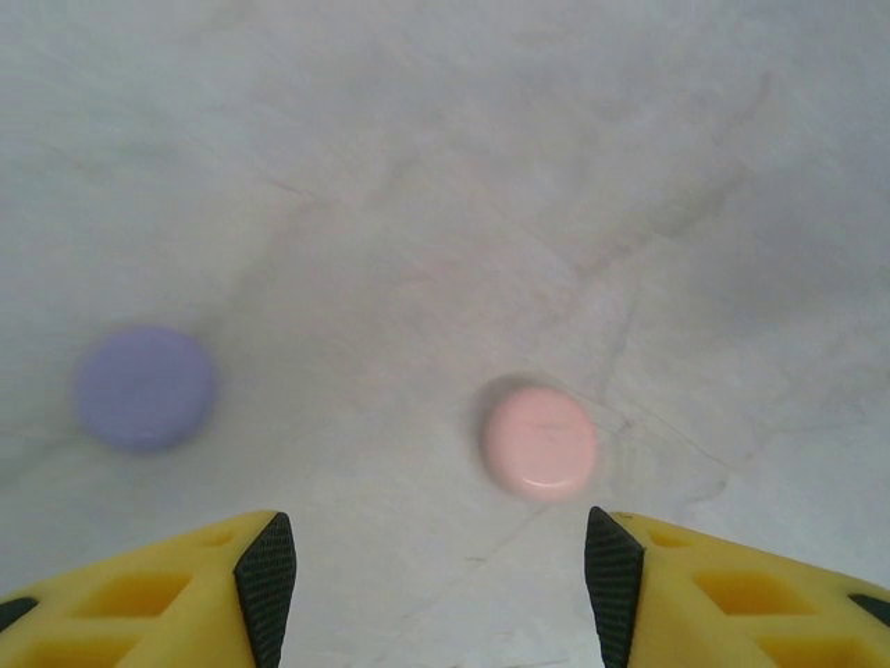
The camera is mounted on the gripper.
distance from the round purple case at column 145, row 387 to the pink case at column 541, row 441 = 16 cm.
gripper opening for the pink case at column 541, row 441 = 5 cm.
